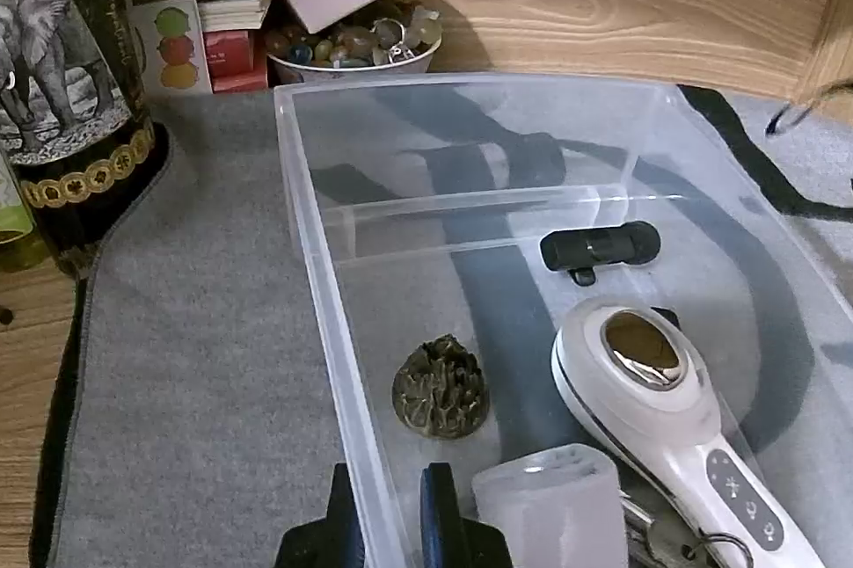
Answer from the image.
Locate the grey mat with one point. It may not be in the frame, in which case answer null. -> x=203, y=324
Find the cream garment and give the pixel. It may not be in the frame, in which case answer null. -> null
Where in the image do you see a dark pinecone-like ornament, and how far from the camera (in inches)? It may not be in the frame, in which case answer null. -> x=441, y=387, 7 inches
